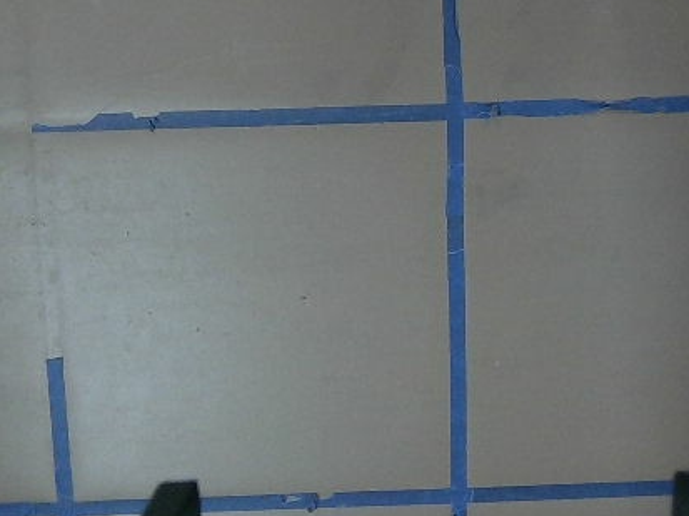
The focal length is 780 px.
The point at column 227, row 86 has a depth from the camera of 45.7 centimeters.
The image puts the point at column 179, row 211 at a depth of 47.0 centimeters.
Looking through the camera, the point at column 341, row 403 is about 48.8 centimeters away.
From where the picture was taken, the point at column 601, row 470 is about 49.1 centimeters away.
